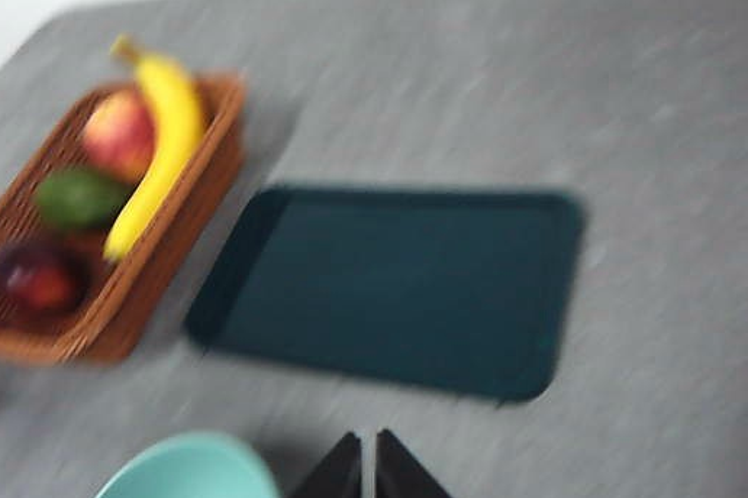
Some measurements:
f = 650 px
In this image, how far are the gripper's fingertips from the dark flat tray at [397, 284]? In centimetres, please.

32.5

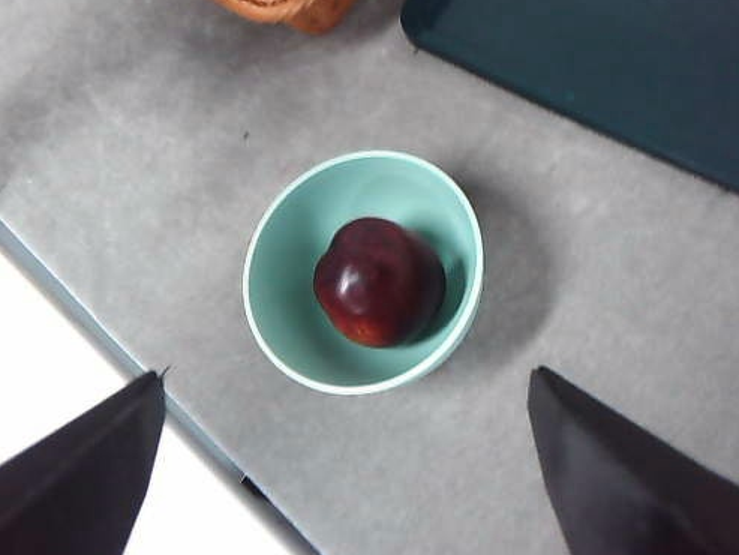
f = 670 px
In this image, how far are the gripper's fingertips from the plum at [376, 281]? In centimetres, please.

18.3

